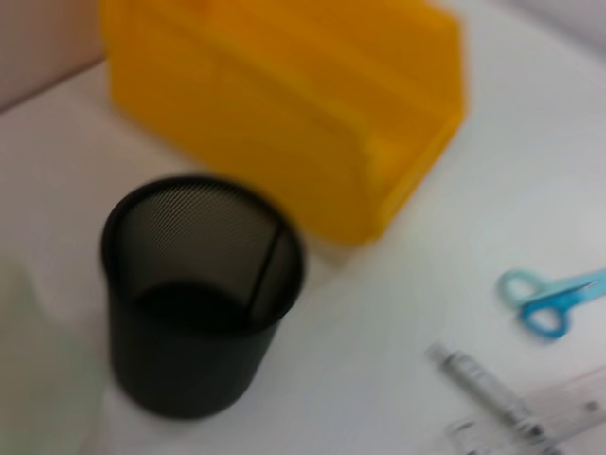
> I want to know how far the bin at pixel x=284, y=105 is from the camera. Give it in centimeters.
About 31.1 centimeters from the camera.
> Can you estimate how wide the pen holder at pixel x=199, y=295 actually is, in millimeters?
It measures about 80 millimeters.
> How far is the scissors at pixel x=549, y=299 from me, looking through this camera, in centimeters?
The scissors at pixel x=549, y=299 sits about 39.9 centimeters away.
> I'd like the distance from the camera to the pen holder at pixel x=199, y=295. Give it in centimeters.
It's about 32.8 centimeters away.
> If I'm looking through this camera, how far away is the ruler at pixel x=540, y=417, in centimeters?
The camera is 34.7 centimeters from the ruler at pixel x=540, y=417.
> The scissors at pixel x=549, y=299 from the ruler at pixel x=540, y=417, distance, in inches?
That's roughly 3.5 inches.
